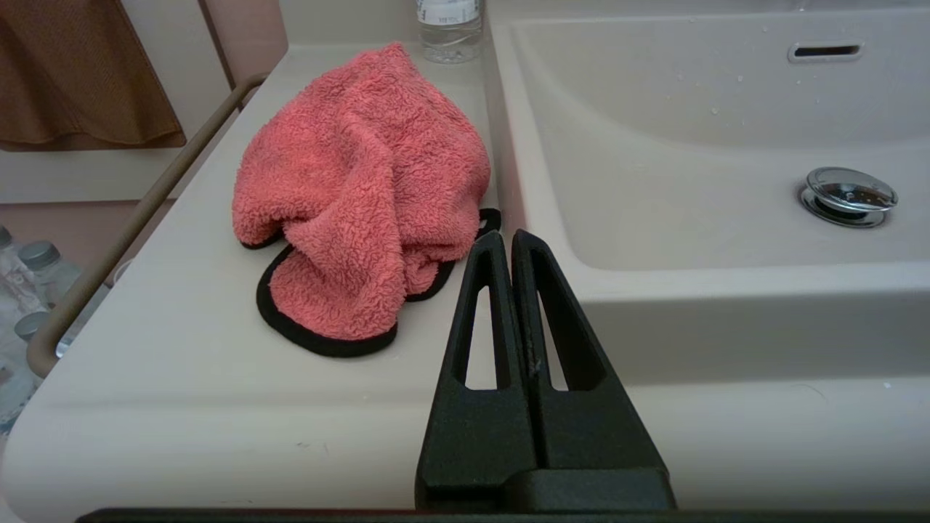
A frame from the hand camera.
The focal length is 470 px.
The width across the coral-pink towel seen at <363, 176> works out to 6.0 inches.
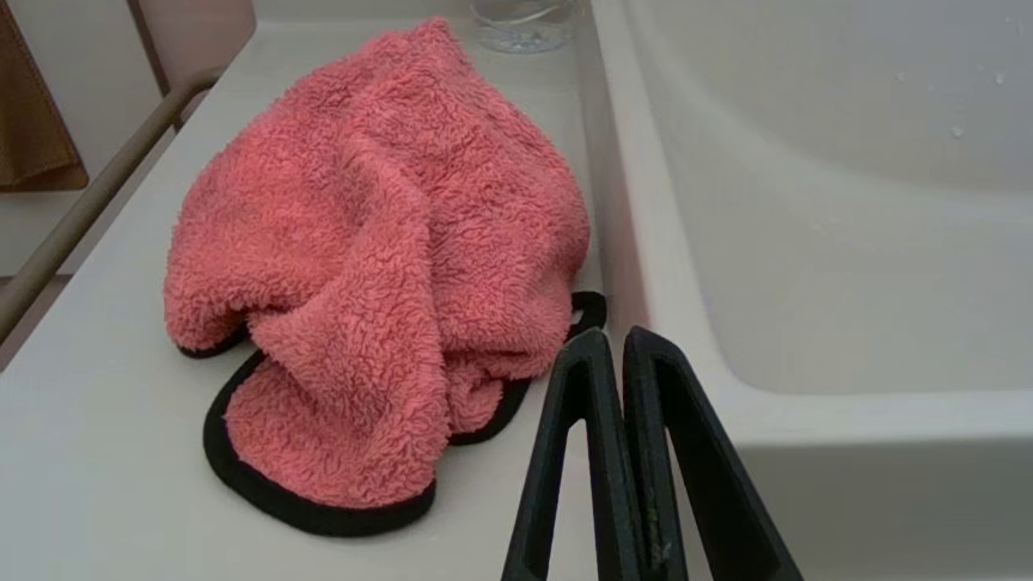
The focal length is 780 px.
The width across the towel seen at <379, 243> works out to 5.9 inches.
